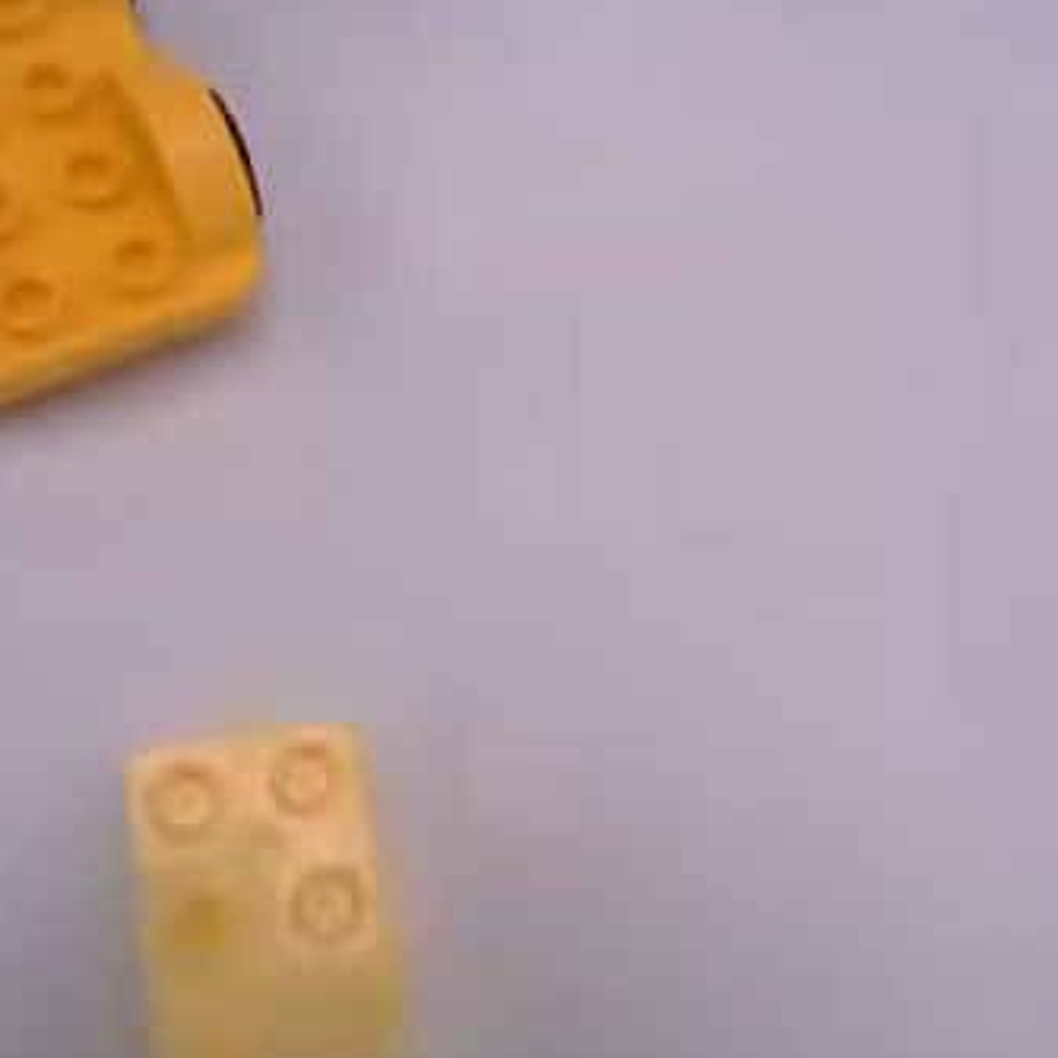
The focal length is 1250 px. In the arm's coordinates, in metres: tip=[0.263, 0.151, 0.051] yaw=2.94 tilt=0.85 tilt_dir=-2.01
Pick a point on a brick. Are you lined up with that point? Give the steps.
Brick: at (261, 910)
Where the gripper would land if it went straight down: (356, 945)
Error right in the image: about -0.012 m
Error up in the image: about 0.005 m
Image right, in the arm's axes = (cos(yaw), sin(yaw)) = (cos(2.94), sin(2.94)) = (-0.980, 0.200)
Image up, in the arm's axes = (-sin(yaw), cos(yaw)) = (-0.200, -0.980)
Move = error right * image right + error up * image up = -0.012 * (-0.980, 0.200) + 0.005 * (-0.200, -0.980) = (0.011, -0.007) m
New position = tip + move = (0.263, 0.151) + (0.011, -0.007) = (0.274, 0.144) m
Distance to move = sqrt(0.011^2 + (-0.007)^2) = 0.013 m
Lined up (within 0.02 m)? 0.013 < 0.02, so yes
